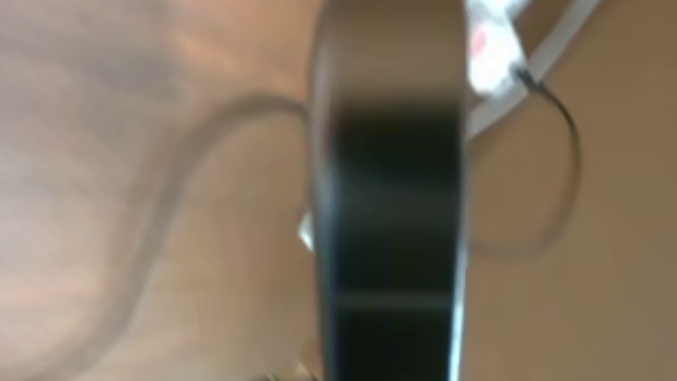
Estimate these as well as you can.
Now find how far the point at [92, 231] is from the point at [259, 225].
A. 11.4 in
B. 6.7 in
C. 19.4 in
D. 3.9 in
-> B
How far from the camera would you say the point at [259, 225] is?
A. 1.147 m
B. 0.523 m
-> B
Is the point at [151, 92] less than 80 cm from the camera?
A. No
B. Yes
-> B
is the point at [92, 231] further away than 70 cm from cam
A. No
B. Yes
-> A
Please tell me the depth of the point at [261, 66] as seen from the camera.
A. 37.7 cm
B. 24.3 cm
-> A
